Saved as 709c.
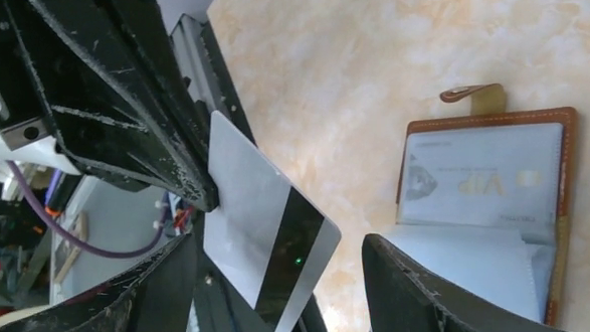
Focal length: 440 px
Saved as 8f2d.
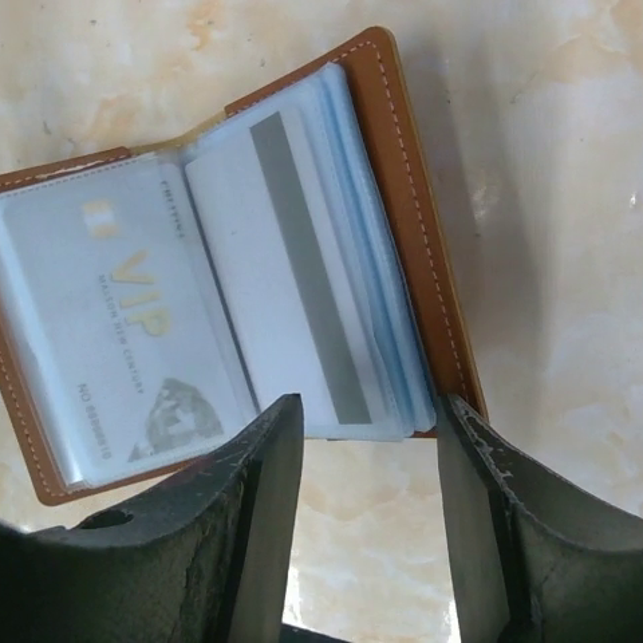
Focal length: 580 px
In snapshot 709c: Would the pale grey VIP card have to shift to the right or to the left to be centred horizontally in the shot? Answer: Left
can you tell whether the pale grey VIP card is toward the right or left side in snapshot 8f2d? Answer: Left
